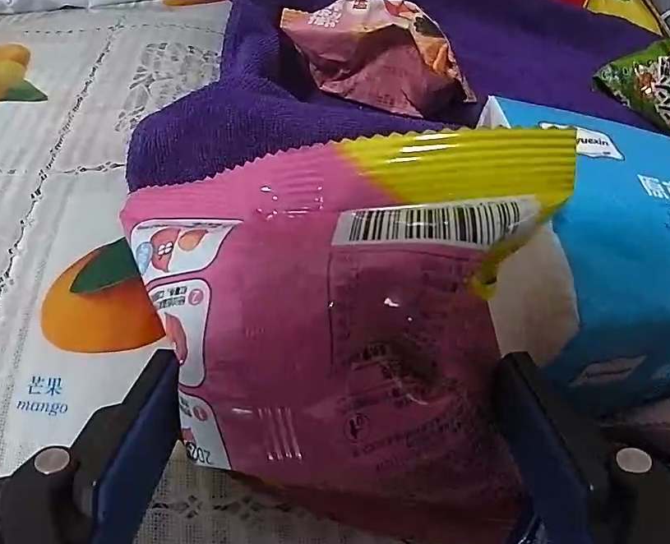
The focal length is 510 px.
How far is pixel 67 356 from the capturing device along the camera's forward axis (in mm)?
131

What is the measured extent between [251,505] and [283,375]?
49mm

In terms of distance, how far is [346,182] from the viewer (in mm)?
96

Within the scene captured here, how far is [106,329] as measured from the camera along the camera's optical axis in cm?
13.9

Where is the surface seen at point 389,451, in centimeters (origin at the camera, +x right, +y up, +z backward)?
(1.1, -3.7, -9.8)

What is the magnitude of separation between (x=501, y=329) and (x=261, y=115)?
101mm

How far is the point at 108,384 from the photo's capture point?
129 mm

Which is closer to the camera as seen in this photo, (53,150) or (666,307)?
(666,307)

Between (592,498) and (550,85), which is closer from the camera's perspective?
(592,498)

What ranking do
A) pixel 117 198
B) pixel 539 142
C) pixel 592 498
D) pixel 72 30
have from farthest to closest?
pixel 72 30
pixel 117 198
pixel 539 142
pixel 592 498

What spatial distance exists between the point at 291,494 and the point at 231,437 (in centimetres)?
3.6

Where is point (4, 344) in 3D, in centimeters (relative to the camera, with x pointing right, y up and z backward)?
(-9.9, -2.4, -12.8)

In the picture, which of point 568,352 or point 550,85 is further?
point 550,85

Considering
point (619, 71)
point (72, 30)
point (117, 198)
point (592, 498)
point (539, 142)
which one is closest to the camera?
point (592, 498)

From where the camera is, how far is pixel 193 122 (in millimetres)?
156

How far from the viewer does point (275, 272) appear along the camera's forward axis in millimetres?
89

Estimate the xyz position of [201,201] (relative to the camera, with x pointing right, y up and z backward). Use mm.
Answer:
(-27, 14, -98)

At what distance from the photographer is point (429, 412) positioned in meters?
0.098

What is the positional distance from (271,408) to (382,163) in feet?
0.169

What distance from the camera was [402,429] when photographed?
0.097 metres

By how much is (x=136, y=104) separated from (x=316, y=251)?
16.0 centimetres

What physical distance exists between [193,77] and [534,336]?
0.194 metres

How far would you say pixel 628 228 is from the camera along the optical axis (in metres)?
0.116
